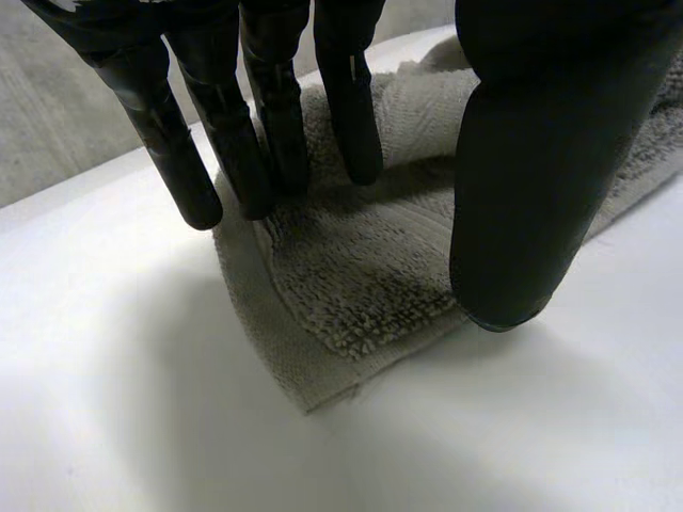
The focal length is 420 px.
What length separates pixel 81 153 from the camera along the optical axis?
0.512 m

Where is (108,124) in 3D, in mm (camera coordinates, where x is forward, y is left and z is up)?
(527, 297, 172)

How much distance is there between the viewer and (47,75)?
474mm

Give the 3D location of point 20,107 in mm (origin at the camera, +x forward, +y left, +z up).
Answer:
(463, 359, 170)

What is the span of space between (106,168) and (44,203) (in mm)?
88

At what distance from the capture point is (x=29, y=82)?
465mm

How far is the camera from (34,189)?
19.12 inches

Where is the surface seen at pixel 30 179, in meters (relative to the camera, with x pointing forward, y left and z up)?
(0.482, 0.362, 0.093)

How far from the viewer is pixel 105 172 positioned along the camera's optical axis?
1.517 feet

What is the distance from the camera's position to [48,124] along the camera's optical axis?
0.484 m

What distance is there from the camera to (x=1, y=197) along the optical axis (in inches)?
18.35

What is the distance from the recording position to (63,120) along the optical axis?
0.493 metres

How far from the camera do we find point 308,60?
0.718m
